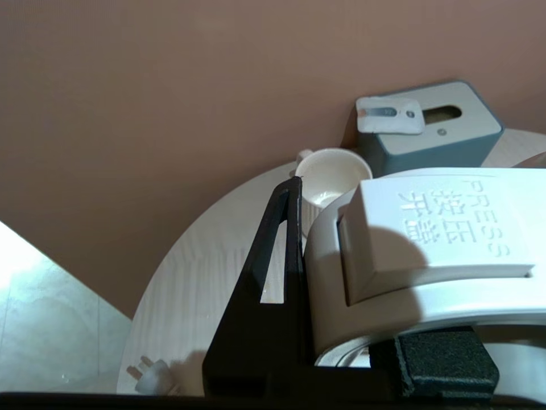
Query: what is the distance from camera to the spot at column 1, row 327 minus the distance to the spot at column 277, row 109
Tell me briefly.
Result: Roughly 32.0 inches farther from the camera.
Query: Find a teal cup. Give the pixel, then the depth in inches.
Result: I can't spot any teal cup.
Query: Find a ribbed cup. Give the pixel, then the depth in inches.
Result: column 330, row 170, 18.7 inches
